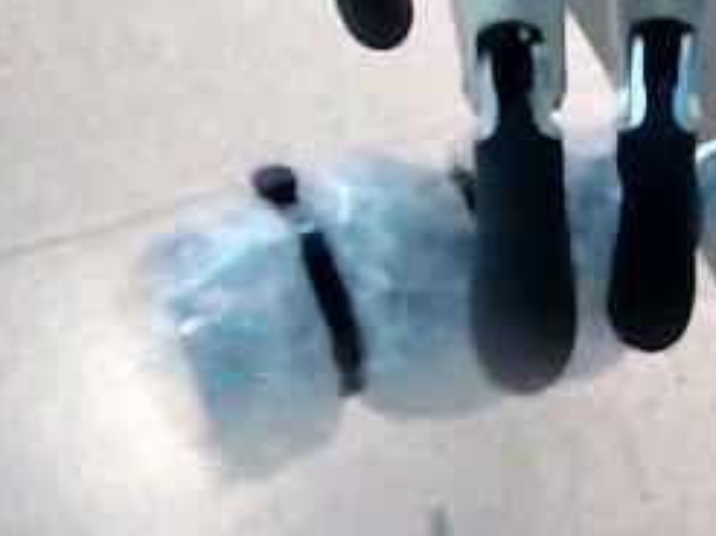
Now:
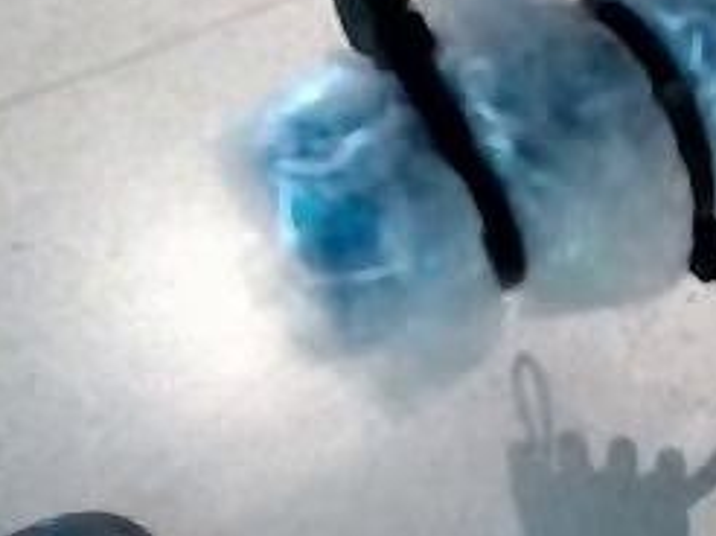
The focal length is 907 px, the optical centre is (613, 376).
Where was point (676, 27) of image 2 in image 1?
moved
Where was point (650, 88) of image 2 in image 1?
moved
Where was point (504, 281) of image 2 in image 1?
moved
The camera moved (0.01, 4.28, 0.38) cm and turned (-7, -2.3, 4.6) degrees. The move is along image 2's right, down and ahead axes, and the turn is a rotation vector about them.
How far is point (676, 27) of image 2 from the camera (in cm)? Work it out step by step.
Match in image 1: it moved, so can't triangulate
Depth by eye ≈ 16.7 cm
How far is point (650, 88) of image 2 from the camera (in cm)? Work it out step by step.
Match in image 1: it moved, so can't triangulate
Depth by eye ≈ 16.6 cm
